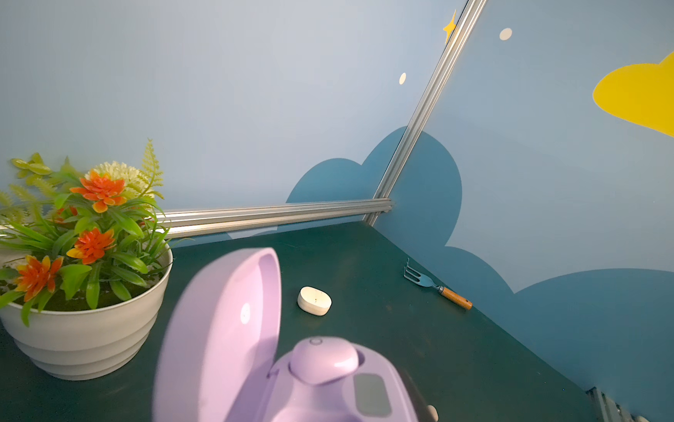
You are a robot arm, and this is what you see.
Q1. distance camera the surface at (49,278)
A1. 7.0 inches

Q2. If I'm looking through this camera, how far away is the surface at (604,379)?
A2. 24.1 inches

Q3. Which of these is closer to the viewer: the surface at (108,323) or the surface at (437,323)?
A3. the surface at (108,323)

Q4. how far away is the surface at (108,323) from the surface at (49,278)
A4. 2.0 inches

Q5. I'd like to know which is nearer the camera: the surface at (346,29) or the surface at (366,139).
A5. the surface at (346,29)

